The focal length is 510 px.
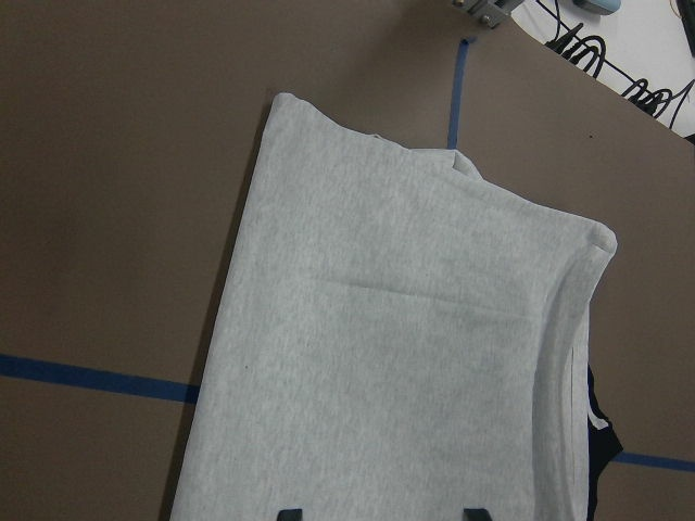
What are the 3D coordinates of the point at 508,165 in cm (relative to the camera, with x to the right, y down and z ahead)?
(14.8, -9.0, 46.6)

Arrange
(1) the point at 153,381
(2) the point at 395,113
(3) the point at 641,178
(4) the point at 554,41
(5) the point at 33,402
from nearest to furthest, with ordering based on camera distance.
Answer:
(5) the point at 33,402, (1) the point at 153,381, (2) the point at 395,113, (3) the point at 641,178, (4) the point at 554,41

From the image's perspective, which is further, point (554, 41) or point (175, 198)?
point (554, 41)

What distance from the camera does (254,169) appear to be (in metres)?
0.336

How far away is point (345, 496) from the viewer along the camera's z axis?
32.4 cm

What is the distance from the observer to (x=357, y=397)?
13.44 inches

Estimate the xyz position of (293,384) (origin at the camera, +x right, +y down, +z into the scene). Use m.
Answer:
(-0.034, 0.077, 0.321)

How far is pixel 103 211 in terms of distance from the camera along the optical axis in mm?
285

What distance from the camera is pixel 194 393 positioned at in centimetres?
29.1

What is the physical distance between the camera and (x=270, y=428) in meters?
0.308

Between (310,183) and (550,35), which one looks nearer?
(310,183)

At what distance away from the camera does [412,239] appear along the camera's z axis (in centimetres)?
39.2

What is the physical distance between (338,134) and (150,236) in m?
0.156

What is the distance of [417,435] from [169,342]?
0.184m

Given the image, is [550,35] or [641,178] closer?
[641,178]

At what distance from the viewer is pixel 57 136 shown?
0.921 ft

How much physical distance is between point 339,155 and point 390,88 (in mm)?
85

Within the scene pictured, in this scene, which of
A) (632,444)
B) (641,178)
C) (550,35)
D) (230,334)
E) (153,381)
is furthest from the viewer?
(550,35)

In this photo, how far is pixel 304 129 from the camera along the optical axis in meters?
0.361

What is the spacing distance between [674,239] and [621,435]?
256mm

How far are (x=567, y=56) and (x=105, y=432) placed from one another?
649mm

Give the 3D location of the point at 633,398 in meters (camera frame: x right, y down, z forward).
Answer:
(0.279, 0.132, 0.491)

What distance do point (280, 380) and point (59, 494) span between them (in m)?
0.129
